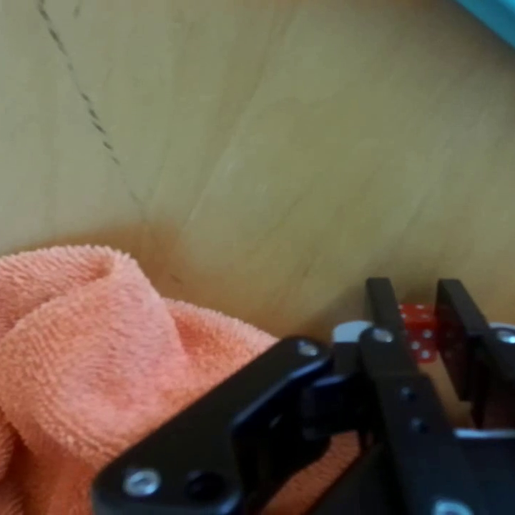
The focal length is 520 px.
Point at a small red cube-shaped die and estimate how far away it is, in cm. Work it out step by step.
Pixel: (417, 313)
Edge pixels: (416, 304), (426, 362)
Size in the image = sqrt((426 - 416)^2 + (362 - 304)^2) = 59 px
Actual size ≈ 1.9 cm
Distance = focal length * actual size / size in the image = 520 * 1.9 / 59 = 16.7 cm
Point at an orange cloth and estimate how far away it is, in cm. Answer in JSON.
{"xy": [36, 362], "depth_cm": 13.4}
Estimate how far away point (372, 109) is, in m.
0.157
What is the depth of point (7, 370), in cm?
13.6
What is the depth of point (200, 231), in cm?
16.4
